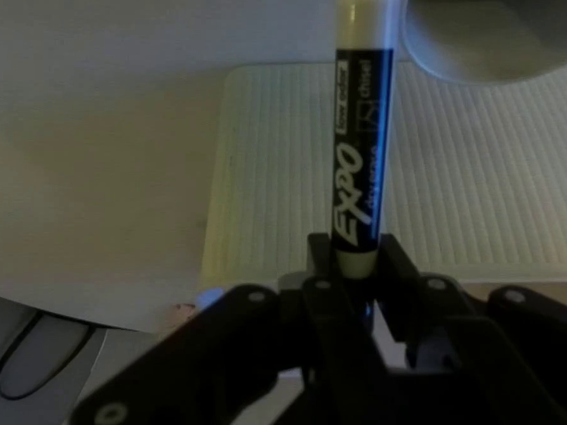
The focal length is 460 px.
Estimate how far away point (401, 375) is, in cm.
9.4
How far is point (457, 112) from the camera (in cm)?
29.0
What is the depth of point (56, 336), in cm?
110.0
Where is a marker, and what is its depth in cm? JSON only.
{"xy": [362, 126], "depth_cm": 13.5}
